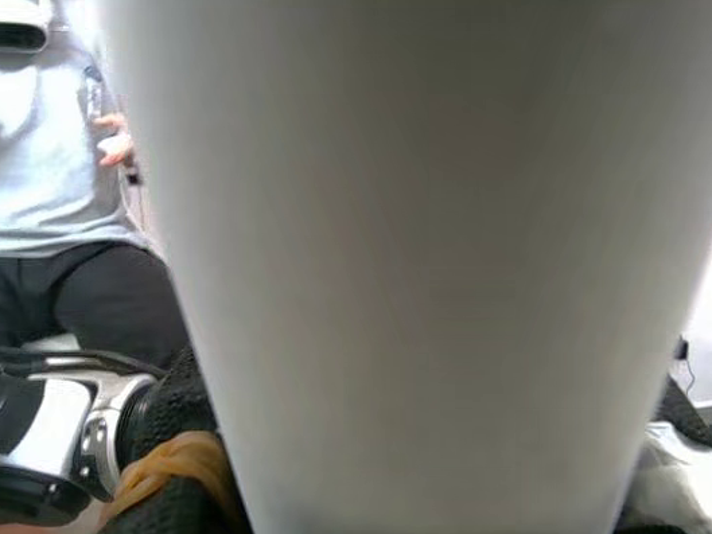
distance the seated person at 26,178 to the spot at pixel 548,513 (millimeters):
1056
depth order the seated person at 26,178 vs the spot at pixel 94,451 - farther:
seated person at 26,178
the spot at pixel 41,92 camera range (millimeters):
904
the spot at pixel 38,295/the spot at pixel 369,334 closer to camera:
spot at pixel 369,334
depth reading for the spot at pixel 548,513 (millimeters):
63
